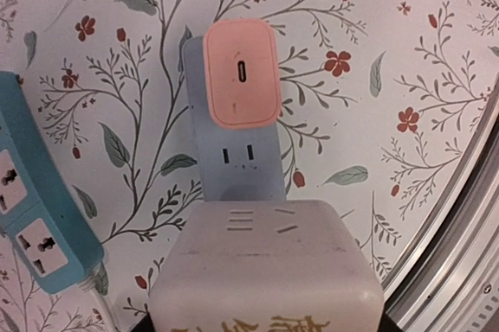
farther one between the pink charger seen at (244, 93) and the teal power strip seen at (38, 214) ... The teal power strip.
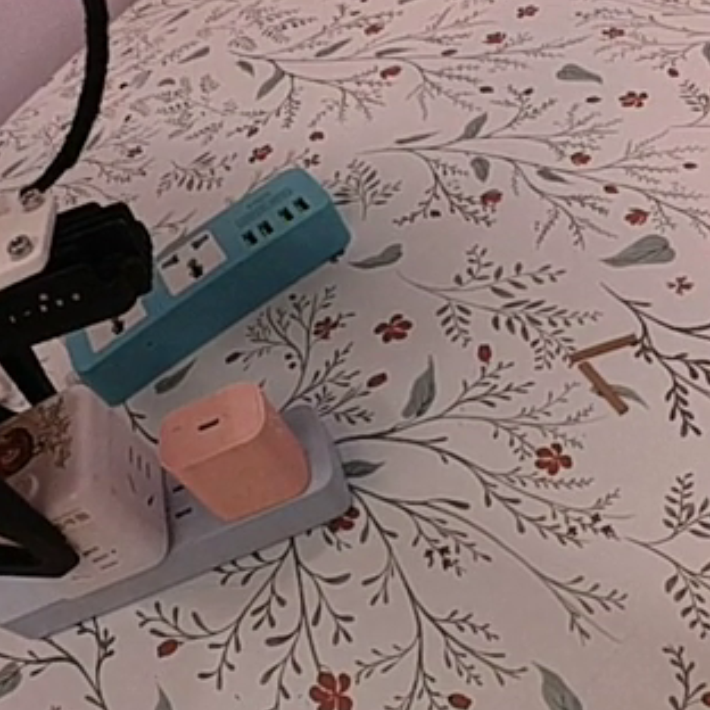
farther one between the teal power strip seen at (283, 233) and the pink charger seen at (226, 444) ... The teal power strip.
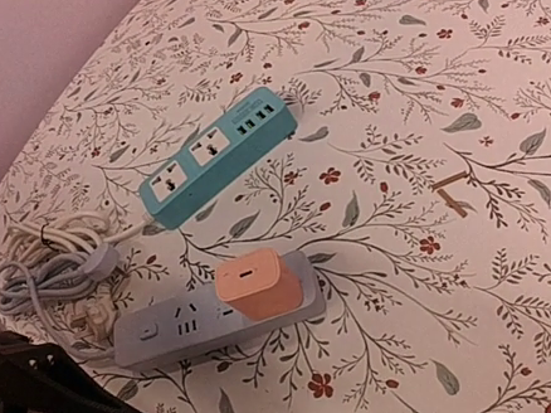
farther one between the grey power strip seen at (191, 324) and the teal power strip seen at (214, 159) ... The teal power strip.
